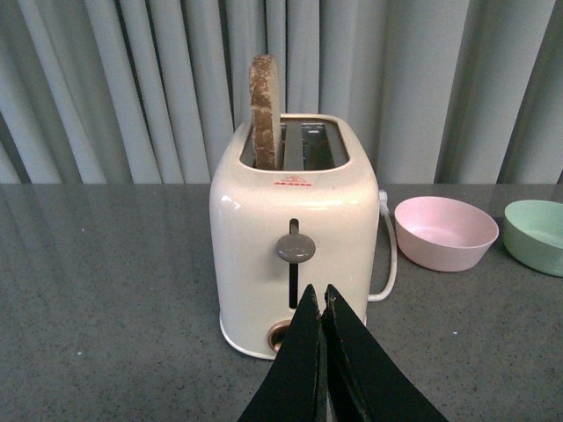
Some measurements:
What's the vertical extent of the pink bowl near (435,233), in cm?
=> I'd say 4.5 cm.
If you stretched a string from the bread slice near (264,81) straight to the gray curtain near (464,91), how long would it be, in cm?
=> It's about 43.1 cm.
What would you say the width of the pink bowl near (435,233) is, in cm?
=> Maybe 10.9 cm.
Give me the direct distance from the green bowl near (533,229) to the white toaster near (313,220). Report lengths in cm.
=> I get 40.3 cm.
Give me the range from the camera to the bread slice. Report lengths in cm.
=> Depth: 26.9 cm.
